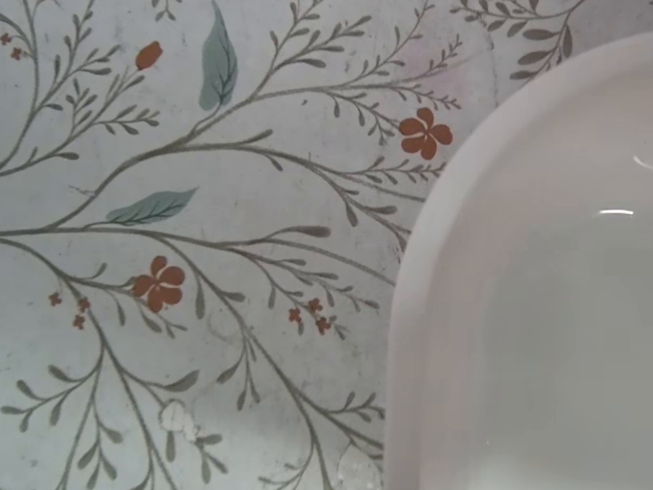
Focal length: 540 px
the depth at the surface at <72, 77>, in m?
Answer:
0.194 m from the camera.
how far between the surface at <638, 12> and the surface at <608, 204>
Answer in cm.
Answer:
I'd say 5.3 cm.
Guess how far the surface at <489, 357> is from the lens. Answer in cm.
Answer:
Depth: 13.9 cm.
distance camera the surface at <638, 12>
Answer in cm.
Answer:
It's 13.8 cm away.
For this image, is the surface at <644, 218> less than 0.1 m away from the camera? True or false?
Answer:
False
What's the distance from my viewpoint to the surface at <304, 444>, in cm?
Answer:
15.7 cm from the camera.
